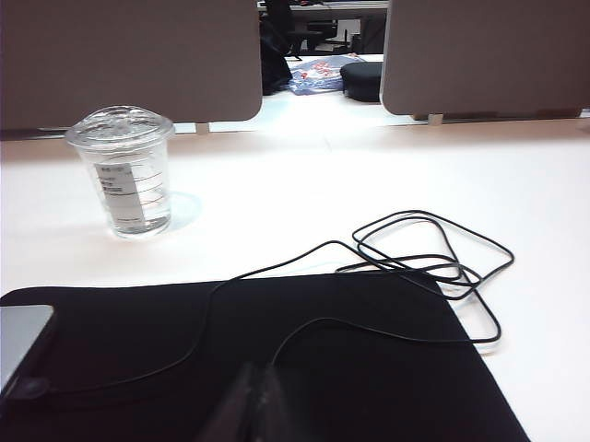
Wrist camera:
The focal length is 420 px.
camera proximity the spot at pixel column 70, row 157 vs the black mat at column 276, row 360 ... The black mat at column 276, row 360
